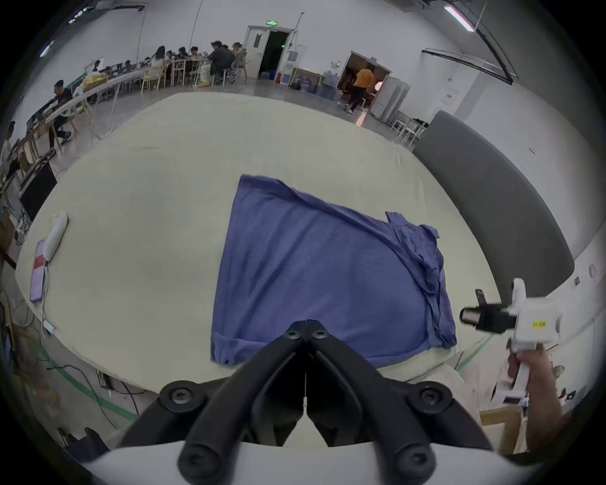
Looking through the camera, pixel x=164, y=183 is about 32.2 cm away.
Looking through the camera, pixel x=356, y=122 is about 353.1 cm away.
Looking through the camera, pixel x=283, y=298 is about 26.5 cm away.
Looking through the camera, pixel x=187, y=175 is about 35.5 cm away.
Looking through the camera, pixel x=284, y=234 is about 33.9 cm away.
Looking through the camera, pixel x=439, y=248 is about 50.7 cm away.
